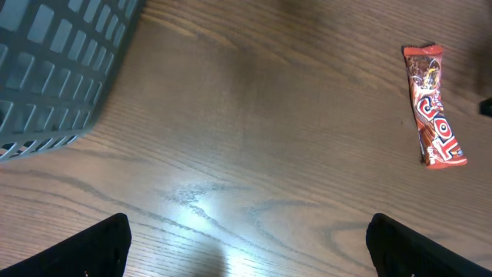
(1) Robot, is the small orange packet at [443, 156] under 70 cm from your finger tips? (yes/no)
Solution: Yes.
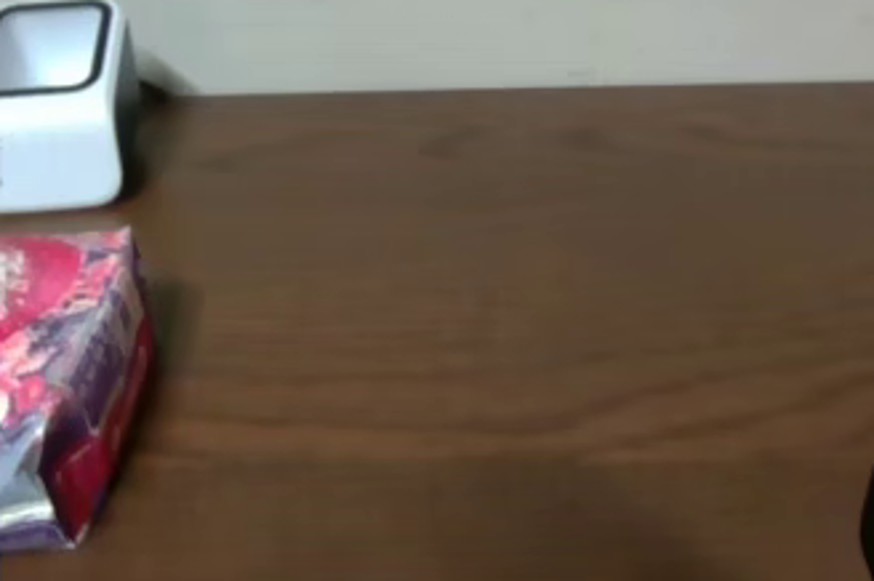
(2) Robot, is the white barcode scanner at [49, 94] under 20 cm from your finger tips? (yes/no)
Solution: No.
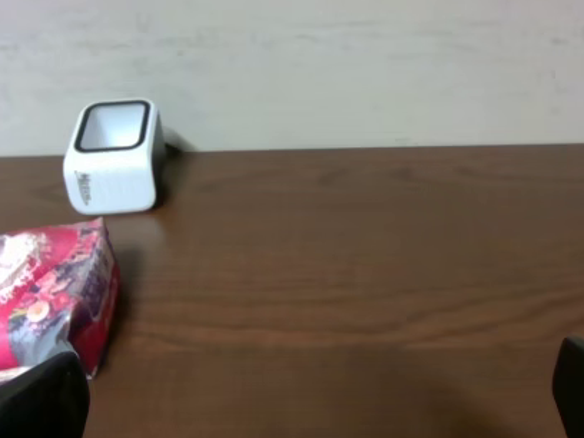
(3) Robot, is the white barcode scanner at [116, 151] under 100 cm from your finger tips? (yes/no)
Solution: Yes.
